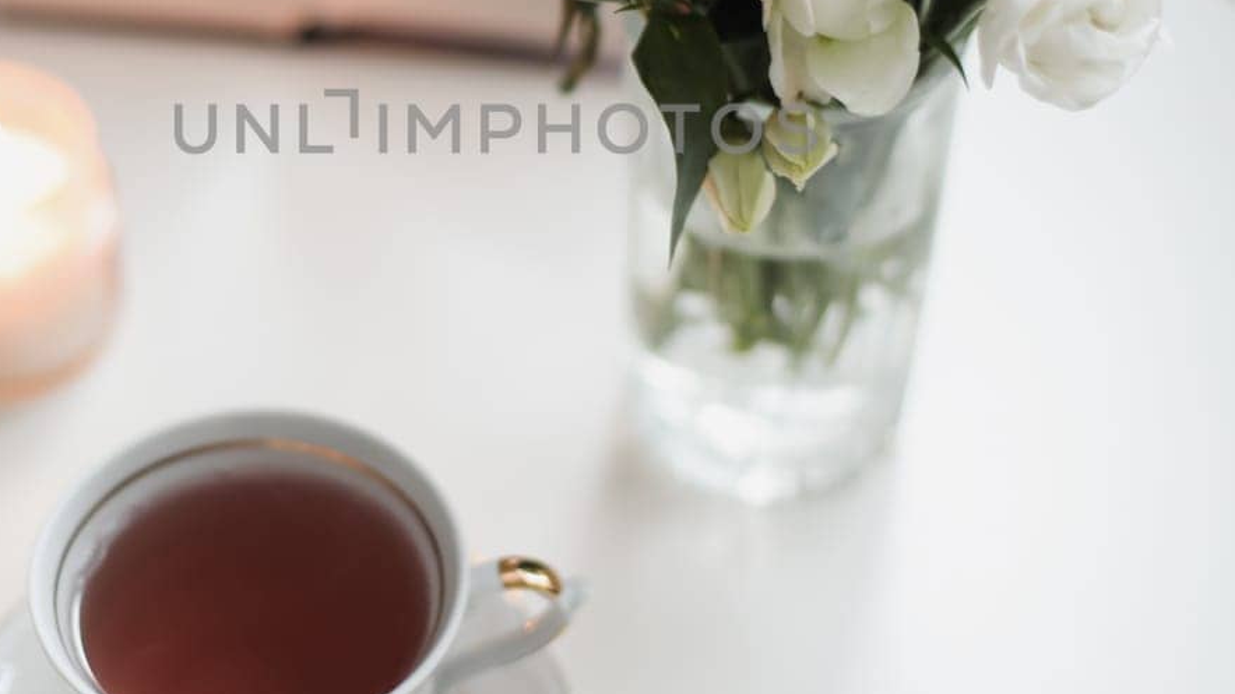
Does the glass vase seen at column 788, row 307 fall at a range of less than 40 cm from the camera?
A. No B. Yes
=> A. No
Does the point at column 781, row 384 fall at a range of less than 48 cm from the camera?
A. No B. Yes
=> A. No
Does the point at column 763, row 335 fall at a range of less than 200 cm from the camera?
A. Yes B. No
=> A. Yes
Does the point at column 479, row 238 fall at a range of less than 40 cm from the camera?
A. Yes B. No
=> B. No
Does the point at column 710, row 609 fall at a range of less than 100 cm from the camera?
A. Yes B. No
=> A. Yes
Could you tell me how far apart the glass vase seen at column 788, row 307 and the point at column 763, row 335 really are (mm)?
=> 11 mm.
